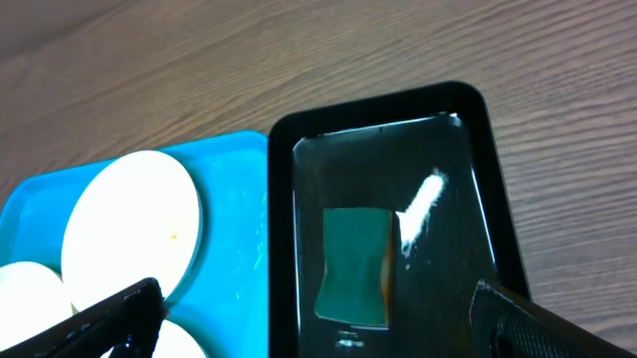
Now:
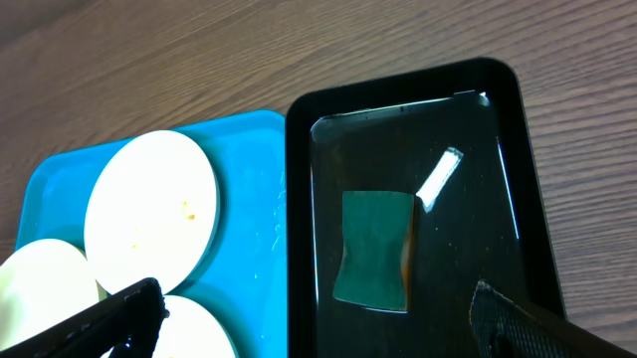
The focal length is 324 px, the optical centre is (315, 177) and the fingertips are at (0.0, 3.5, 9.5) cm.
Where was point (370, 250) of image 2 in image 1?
[350, 267]
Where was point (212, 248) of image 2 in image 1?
[193, 268]
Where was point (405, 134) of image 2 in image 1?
[383, 153]
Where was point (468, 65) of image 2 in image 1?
[440, 88]
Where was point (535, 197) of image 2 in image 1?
[505, 212]
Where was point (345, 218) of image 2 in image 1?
[326, 235]
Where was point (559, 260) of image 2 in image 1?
[531, 272]
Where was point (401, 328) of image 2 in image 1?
[382, 345]
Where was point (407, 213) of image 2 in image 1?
[386, 229]
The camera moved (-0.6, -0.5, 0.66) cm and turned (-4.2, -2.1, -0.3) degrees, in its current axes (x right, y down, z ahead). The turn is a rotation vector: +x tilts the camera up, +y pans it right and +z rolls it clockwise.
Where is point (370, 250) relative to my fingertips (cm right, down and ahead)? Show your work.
In image 1: (350, 267)
Lens distortion: small
Without the rotation = (350, 267) rotated by (4.2, 2.1, 0.3) degrees = (361, 242)
Disparity in x = 361 − 370 = -9 px, too small to triangulate
Depth by eye ≈ 25.5 cm
Right of the camera = (x − centre x) × depth ÷ focal length = (370 − 315) × 25.5 ÷ 324 = 4.3 cm
Down from the camera = (y − centre y) × depth ÷ focal length = (250 − 177) × 25.5 ÷ 324 = 5.7 cm
From the fingertips = (right, down, depth) − fingertips = (4.3, 5.7, 25.5) − (0.0, 3.5, 9.5) = (4.3, 2.2, 16.0) cm
Would closing now pinch that exact spot? no
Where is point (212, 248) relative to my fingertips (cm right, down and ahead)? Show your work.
In image 1: (193, 268)
Lens distortion: small
Without the rotation = (193, 268) rotated by (4.2, 2.1, 0.3) degrees = (208, 241)
Disparity in y = 241 − 248 = -7 px, too small to triangulate
Depth by eye ≈ 33.7 cm
Right of the camera = (x − centre x) × depth ÷ focal length = (212 − 315) × 33.7 ÷ 324 = -10.7 cm
Down from the camera = (y − centre y) × depth ÷ focal length = (248 − 177) × 33.7 ÷ 324 = 7.4 cm
From the fingertips = (right, down, depth) − fingertips = (-10.7, 7.4, 33.7) − (0.0, 3.5, 9.5) = (-10.7, 3.9, 24.2) cm
Would closing now pinch that exact spot? no
